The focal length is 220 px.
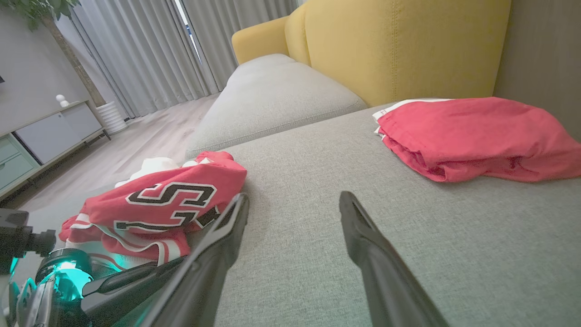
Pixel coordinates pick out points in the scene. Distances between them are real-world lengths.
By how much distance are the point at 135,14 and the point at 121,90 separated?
105.5 centimetres

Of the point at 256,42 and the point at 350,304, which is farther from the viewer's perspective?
the point at 256,42

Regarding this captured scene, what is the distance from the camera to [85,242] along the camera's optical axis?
0.201m

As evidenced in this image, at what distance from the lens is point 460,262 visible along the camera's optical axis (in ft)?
0.520

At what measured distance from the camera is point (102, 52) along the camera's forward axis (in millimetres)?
2976

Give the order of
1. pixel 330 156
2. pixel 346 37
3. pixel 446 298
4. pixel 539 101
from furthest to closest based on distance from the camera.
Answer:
1. pixel 346 37
2. pixel 539 101
3. pixel 330 156
4. pixel 446 298

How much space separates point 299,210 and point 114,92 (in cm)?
423.4

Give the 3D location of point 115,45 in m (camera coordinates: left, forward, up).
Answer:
(2.403, 2.961, 1.876)

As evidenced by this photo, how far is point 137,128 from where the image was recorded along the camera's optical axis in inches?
107.38

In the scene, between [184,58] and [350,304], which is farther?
[184,58]

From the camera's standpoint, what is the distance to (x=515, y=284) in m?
0.140

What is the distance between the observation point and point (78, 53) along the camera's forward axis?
9.200 ft

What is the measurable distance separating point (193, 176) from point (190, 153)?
465 millimetres

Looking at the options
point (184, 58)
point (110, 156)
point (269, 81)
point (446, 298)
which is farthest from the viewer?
point (184, 58)

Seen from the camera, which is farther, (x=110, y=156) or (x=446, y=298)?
(x=110, y=156)

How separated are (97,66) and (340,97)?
400.5 centimetres

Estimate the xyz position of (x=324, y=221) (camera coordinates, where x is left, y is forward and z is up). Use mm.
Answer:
(-32, 213, -38)

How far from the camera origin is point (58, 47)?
247.1 cm

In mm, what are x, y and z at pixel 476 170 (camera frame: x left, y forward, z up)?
(-175, 206, 11)

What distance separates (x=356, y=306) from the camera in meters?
0.152

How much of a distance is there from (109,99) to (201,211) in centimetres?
402.3

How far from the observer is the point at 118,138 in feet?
8.415

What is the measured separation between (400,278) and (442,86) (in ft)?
2.081
